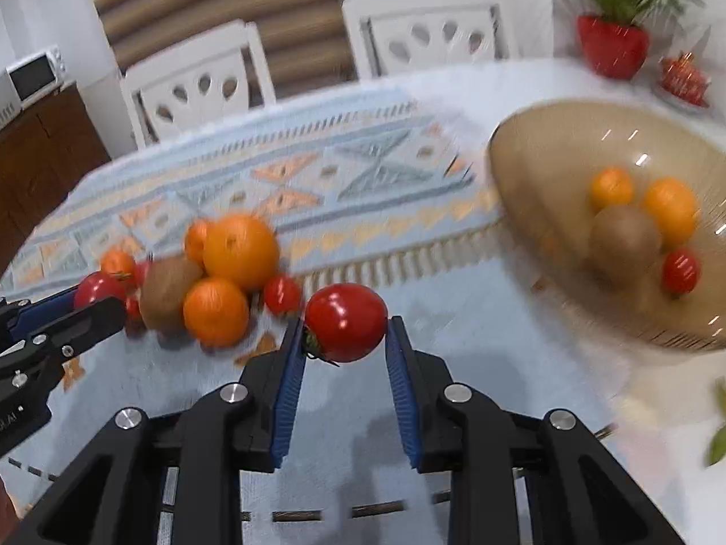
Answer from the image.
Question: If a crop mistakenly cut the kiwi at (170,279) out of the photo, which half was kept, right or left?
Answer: Right

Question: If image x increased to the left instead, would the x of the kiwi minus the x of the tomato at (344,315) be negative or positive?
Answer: Positive

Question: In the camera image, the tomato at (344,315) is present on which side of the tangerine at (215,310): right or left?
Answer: Right

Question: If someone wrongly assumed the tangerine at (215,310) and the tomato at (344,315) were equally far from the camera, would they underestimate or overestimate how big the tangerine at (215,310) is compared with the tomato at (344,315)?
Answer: Underestimate

